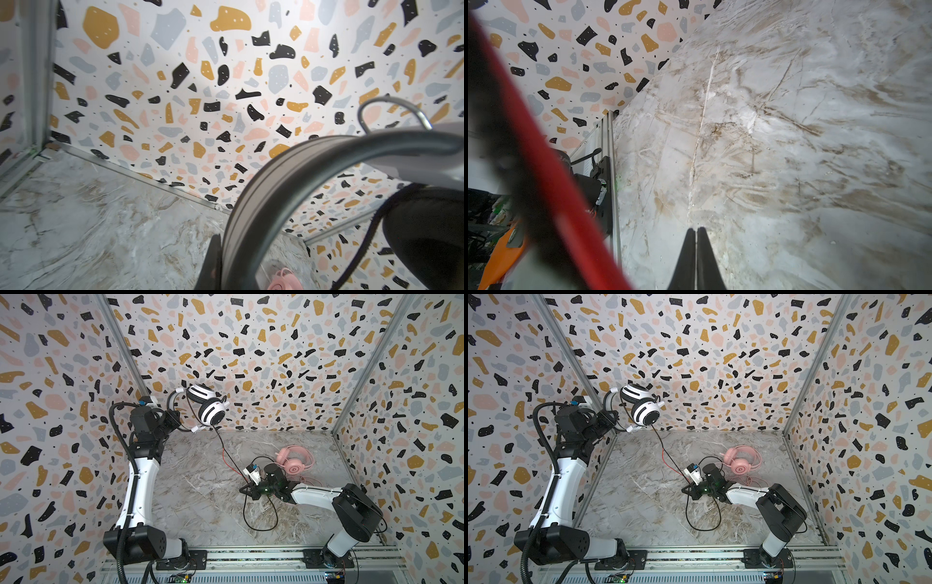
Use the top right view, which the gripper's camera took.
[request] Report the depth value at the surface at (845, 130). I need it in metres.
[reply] Approximately 0.170 meters
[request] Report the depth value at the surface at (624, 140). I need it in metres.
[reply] Approximately 0.435 meters
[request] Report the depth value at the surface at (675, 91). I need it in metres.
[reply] Approximately 0.391 meters
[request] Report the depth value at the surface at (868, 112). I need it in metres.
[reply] Approximately 0.166 meters
